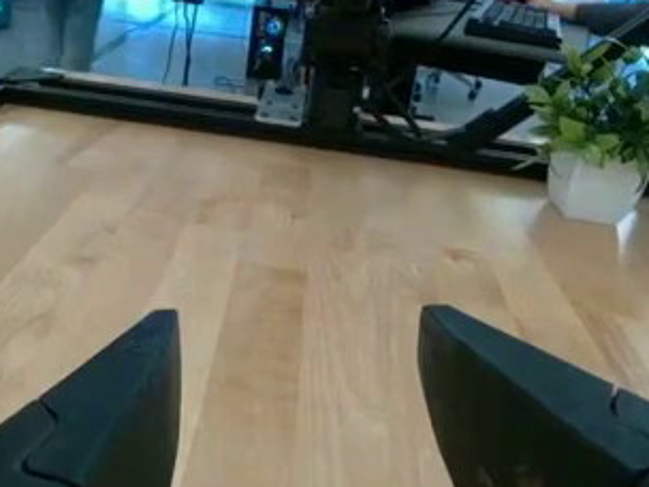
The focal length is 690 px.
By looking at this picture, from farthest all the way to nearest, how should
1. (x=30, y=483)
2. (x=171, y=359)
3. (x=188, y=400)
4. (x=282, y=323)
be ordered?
(x=282, y=323) → (x=188, y=400) → (x=171, y=359) → (x=30, y=483)

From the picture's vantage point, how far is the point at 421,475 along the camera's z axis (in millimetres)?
331

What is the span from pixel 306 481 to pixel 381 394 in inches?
3.24

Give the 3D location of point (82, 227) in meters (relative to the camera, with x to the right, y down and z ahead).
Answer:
(-0.179, -0.011, 0.492)

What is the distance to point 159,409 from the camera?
0.085 metres

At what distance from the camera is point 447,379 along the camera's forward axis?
0.099 meters

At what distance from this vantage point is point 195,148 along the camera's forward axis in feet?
2.248

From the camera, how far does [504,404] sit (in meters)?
0.083

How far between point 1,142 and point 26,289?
0.271 m

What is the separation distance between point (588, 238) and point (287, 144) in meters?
0.303

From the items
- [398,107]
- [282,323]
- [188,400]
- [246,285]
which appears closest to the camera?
[188,400]

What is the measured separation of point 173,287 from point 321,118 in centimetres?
36.3

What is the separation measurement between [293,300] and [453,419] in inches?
14.08

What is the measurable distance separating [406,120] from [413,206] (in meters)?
0.196

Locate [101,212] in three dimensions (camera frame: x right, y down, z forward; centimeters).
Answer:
(-17.3, -2.4, 51.9)

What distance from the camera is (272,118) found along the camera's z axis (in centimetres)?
75.7

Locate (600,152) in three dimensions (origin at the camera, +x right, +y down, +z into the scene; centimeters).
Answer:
(22.5, -7.6, 59.9)

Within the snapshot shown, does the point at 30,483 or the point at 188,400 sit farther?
the point at 188,400

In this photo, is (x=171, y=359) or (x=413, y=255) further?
(x=413, y=255)

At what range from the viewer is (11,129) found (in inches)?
25.51

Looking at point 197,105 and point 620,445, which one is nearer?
point 620,445

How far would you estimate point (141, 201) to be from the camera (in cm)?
54.8

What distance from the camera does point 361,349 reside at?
415mm
